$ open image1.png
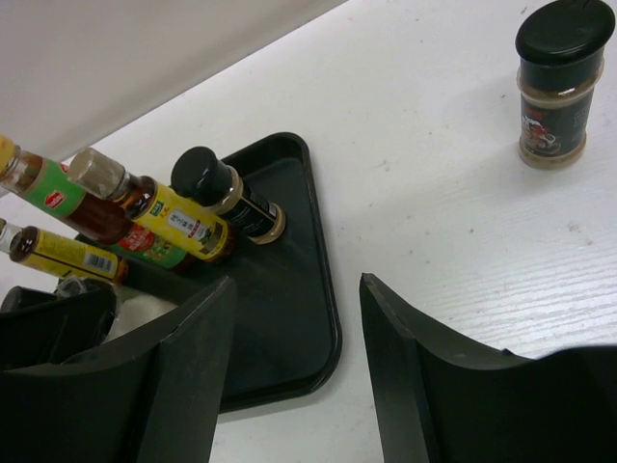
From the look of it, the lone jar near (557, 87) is 20 cm from the camera.
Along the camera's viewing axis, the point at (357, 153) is 35 cm out.
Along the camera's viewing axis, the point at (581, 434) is 3 cm out.
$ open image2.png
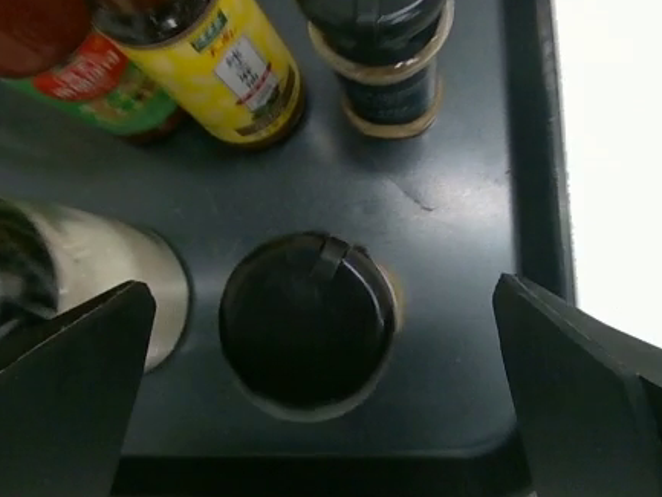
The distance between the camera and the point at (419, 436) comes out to 23 cm.
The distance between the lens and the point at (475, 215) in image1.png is 27 cm.
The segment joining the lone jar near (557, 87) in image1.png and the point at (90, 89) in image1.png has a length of 58 cm.
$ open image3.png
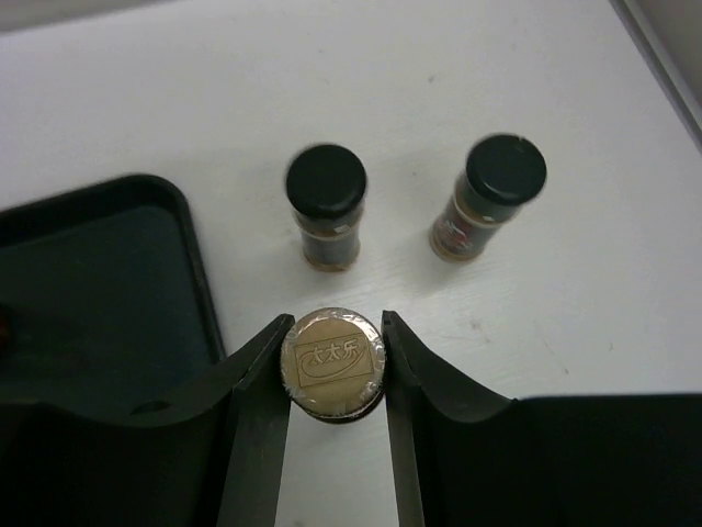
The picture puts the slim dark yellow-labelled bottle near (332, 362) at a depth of 11 cm.
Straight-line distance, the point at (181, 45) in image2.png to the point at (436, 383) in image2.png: 15 cm.
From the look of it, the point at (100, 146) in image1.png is 58 cm from the camera.
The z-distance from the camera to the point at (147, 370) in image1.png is 7 cm.
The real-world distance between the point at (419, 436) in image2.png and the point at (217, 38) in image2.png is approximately 16 cm.
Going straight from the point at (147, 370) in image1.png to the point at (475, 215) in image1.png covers 26 cm.
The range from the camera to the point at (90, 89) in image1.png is 54 cm.
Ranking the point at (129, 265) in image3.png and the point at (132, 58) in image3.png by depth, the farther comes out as the point at (132, 58) in image3.png.
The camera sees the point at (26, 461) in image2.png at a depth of 9 cm.
